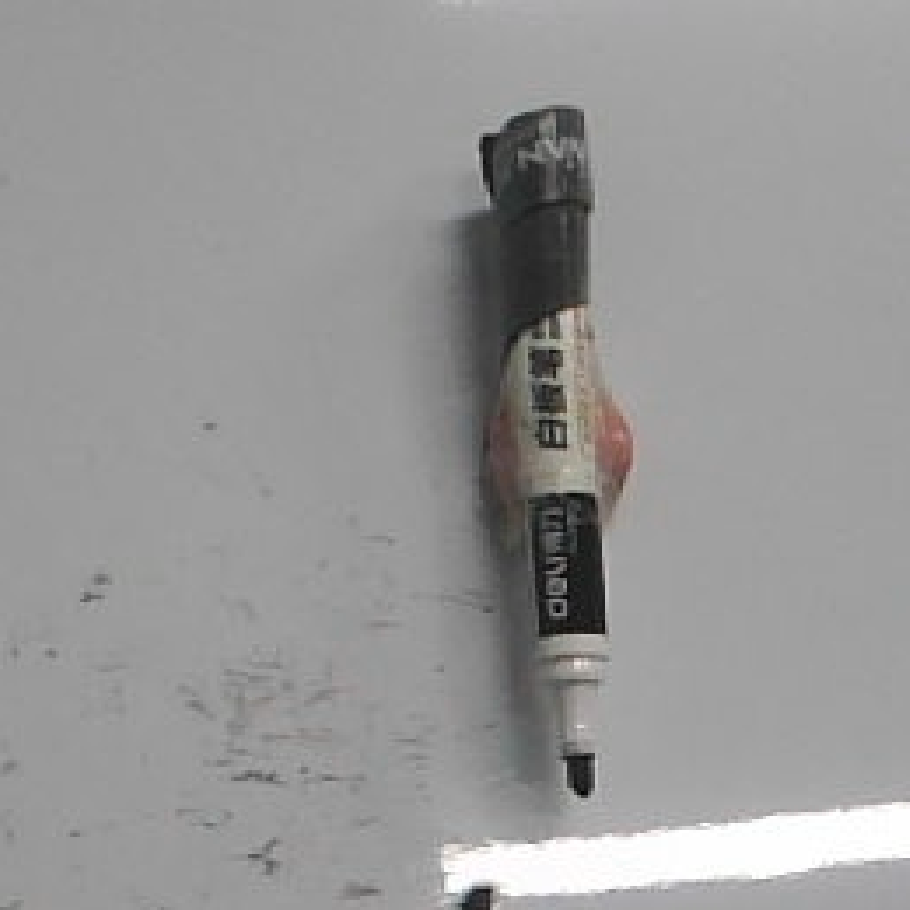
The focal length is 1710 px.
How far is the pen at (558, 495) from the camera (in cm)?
33.9
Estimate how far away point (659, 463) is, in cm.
36.2
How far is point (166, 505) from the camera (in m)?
0.353
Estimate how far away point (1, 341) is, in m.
0.356
